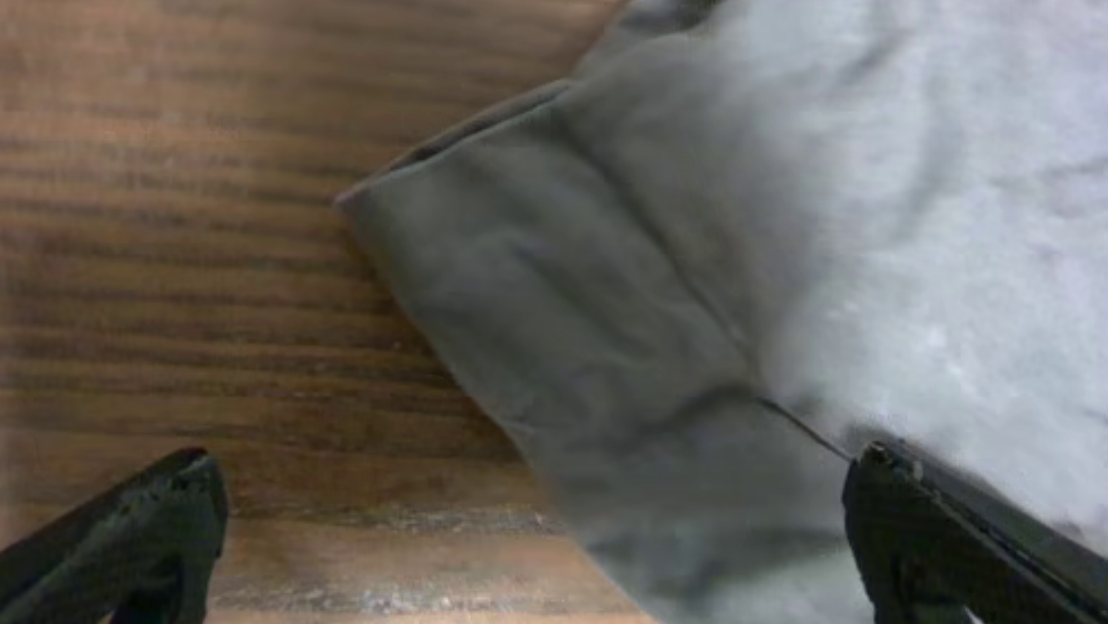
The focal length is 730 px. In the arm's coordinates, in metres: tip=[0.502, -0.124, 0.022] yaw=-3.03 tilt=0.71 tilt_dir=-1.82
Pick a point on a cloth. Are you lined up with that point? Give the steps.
Cloth: pixel (852, 219)
Spot straight below the gripper: (482, 460)
Offset right in the picture ≈ 0.077 m
Offset up in the picture ≈ 0.047 m
Picture right, in the arm's axes = (cos(yaw), sin(yaw)) = (cos(-3.03), sin(-3.03)) = (-0.994, -0.111)
Picture up, in the arm's axes = (-sin(yaw), cos(yaw)) = (0.111, -0.994)
Move = offset right × picture right + offset up × picture up = 0.077 × (-0.994, -0.111) + 0.047 × (0.111, -0.994) = (-0.071, -0.055) m
Goal = tip + move = (0.502, -0.124) + (-0.071, -0.055) = (0.431, -0.179) m
Distance to move = √((-0.071)² + (-0.055)²) = 0.090 m
Lined up (within 0.02 m)? 0.090 ≥ 0.02, so no
